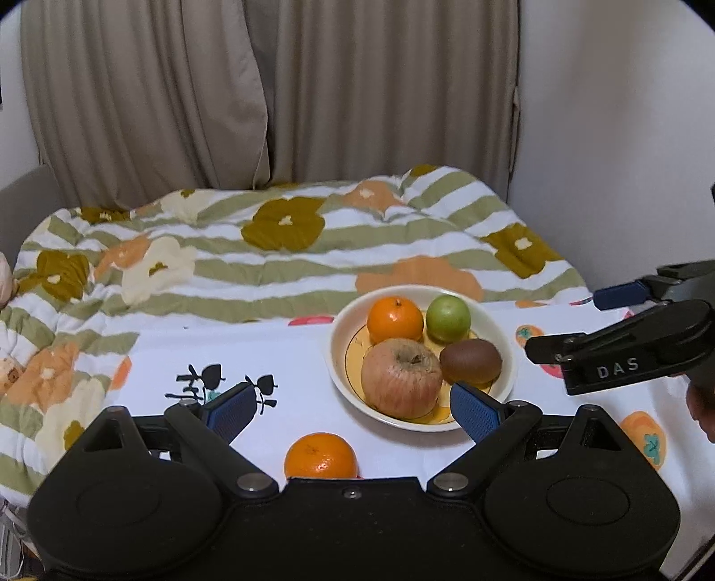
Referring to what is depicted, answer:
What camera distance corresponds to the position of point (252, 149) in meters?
1.052

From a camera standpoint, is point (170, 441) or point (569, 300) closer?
point (170, 441)

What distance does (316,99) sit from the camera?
1.074 metres

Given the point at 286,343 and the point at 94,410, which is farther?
the point at 94,410

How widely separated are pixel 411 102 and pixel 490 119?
351 mm

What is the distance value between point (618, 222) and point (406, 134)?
2.873ft

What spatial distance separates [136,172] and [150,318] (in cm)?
90.5

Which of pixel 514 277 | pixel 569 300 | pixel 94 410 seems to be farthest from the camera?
pixel 514 277

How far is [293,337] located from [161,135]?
3.887ft

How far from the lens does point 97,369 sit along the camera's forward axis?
1.926 ft

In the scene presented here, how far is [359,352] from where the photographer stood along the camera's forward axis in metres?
0.365

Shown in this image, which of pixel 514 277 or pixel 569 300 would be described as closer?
pixel 569 300

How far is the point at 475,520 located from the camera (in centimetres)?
5.0

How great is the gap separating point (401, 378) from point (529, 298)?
57.4 centimetres

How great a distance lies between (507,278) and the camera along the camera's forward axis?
2.474ft

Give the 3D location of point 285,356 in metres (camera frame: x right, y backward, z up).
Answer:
(-0.076, -0.373, -0.052)

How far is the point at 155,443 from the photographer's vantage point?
0.280 feet

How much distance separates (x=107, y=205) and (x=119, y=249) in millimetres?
539

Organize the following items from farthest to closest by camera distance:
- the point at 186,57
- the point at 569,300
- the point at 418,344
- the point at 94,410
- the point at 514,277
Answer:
1. the point at 186,57
2. the point at 514,277
3. the point at 569,300
4. the point at 94,410
5. the point at 418,344

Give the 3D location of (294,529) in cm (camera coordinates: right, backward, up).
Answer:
(-1.0, -4.9, -3.8)

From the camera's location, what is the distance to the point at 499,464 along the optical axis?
6.7cm

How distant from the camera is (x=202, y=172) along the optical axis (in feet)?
3.917

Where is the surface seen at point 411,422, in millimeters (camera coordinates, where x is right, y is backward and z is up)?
(55, -293, -103)
